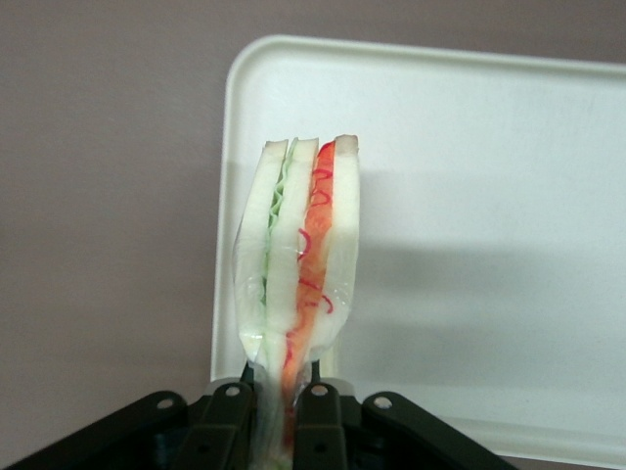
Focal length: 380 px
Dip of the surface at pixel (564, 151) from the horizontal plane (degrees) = 1
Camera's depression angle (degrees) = 81
